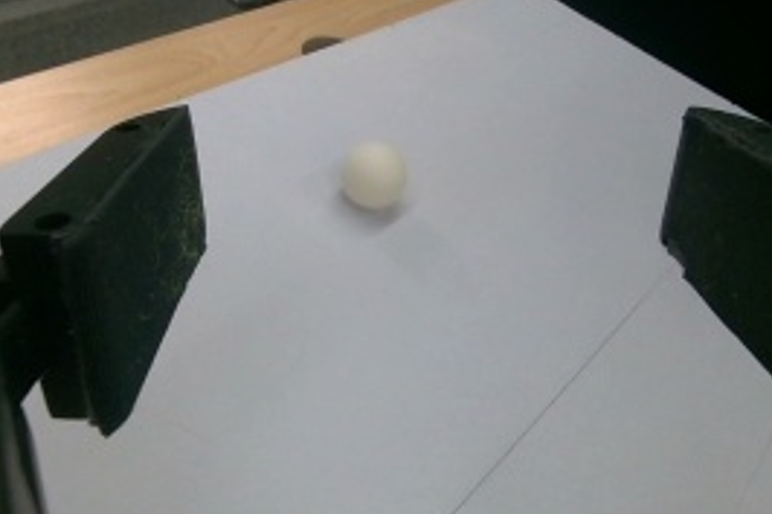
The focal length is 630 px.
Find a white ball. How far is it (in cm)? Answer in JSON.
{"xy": [375, 169], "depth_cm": 36.5}
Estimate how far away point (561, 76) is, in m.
0.55
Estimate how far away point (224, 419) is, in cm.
27.8
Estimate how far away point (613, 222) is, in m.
0.42
